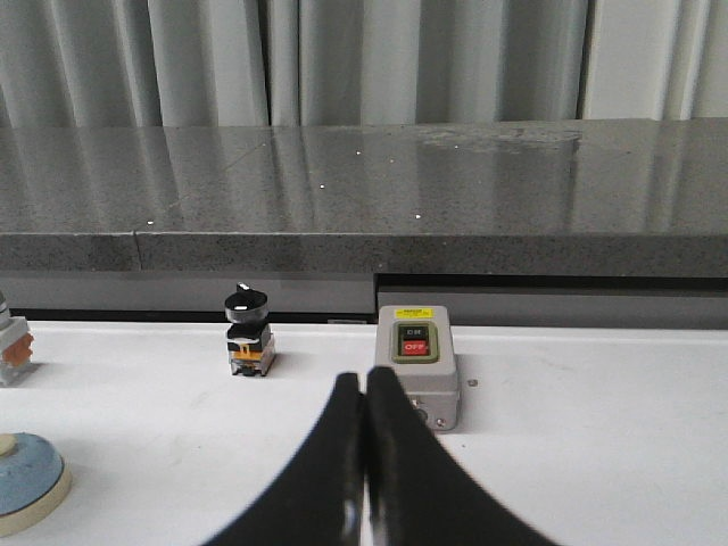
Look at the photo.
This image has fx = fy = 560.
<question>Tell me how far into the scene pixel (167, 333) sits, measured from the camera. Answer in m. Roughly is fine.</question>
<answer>approximately 0.54 meters</answer>
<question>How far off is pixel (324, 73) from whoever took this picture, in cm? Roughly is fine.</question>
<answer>approximately 108 centimeters</answer>
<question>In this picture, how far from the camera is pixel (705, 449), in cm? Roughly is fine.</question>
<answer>approximately 37 centimeters</answer>
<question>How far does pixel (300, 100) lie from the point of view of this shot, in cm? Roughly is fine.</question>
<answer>approximately 109 centimeters</answer>
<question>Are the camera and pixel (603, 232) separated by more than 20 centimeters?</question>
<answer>yes</answer>
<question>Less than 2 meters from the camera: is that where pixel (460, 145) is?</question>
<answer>yes</answer>
